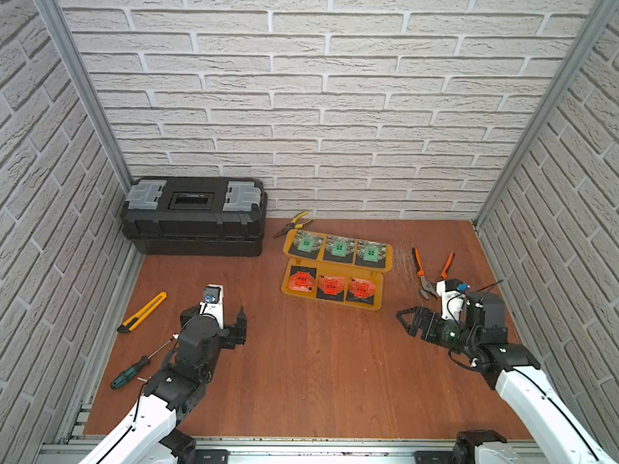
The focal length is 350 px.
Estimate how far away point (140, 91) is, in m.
0.919
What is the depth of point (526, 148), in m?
1.007
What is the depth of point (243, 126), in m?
1.000
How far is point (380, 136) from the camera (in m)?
1.027
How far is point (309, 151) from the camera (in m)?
1.063
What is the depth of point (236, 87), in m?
0.913
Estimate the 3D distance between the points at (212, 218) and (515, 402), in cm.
80.7
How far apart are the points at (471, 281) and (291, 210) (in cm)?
62.5
